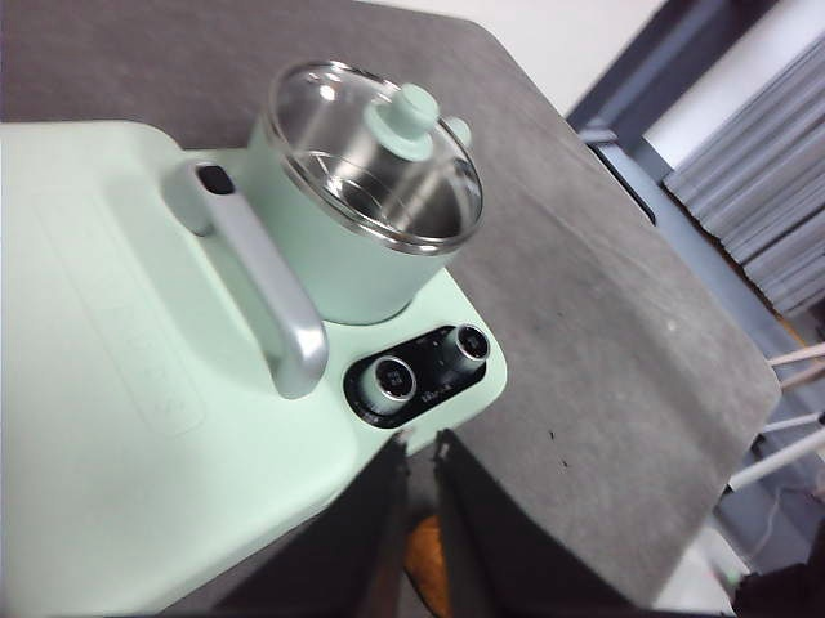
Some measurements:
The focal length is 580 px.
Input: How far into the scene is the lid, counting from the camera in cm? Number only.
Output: 38.5
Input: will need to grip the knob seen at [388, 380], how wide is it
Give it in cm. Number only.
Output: 3.6
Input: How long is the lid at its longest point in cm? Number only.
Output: 15.3
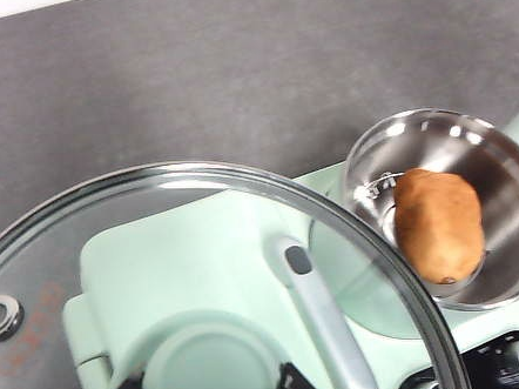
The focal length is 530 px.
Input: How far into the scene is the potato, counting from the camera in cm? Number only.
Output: 37.8
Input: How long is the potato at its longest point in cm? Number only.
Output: 8.2
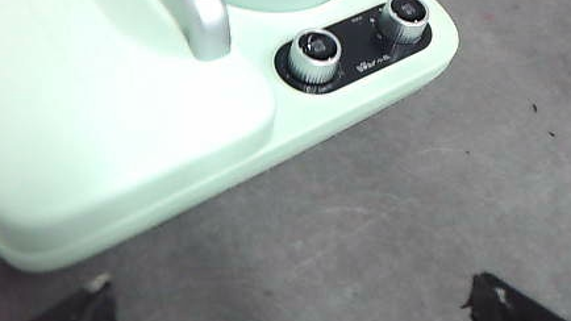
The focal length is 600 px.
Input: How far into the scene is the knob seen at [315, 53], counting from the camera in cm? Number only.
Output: 39.1
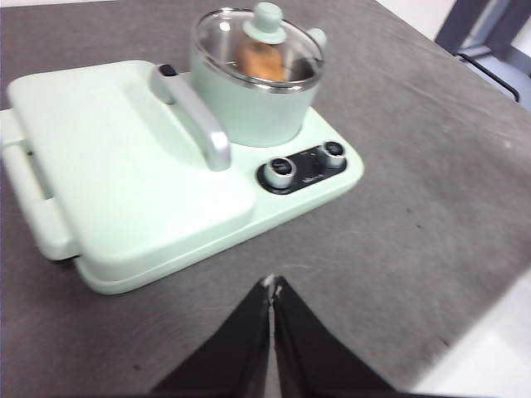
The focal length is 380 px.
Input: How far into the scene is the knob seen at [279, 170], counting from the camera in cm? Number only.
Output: 41.9
